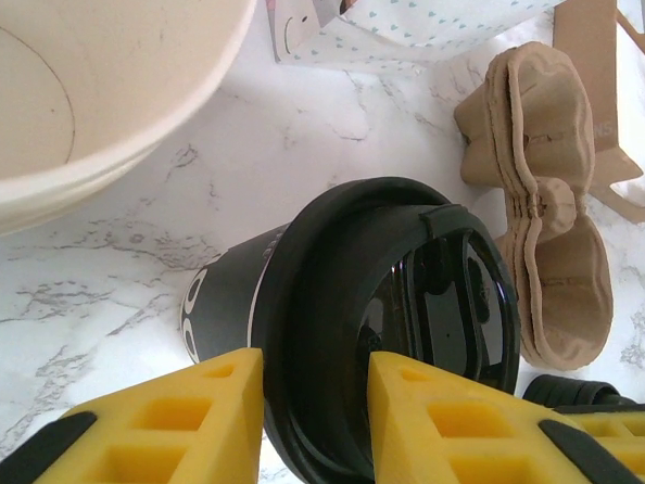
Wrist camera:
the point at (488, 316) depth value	12 centimeters
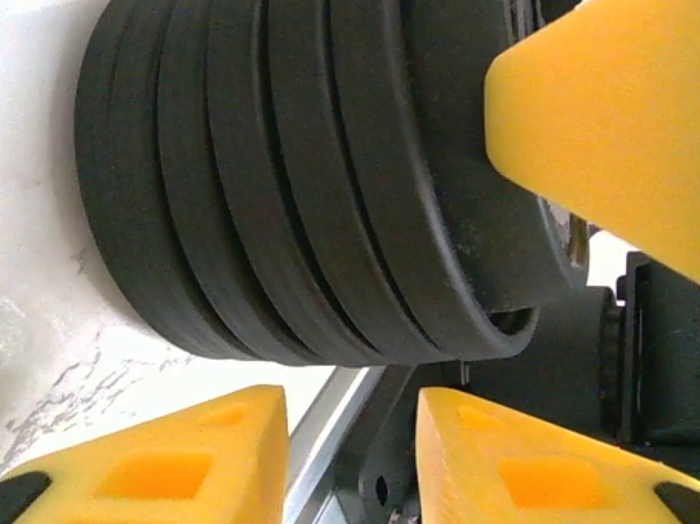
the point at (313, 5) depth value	8 centimeters
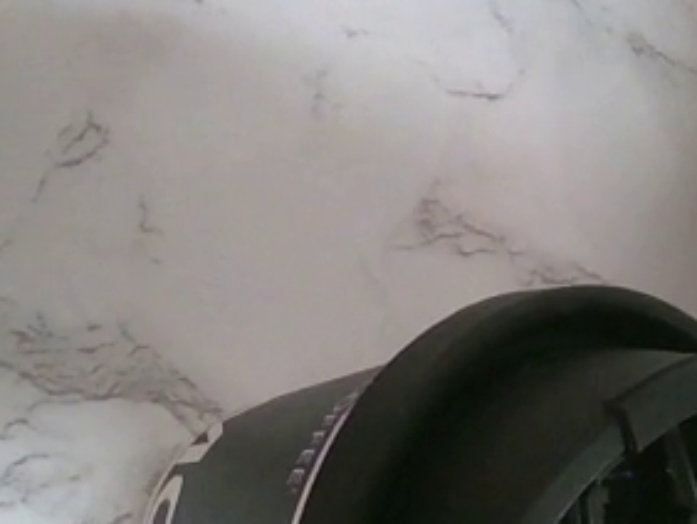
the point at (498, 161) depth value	26 centimeters
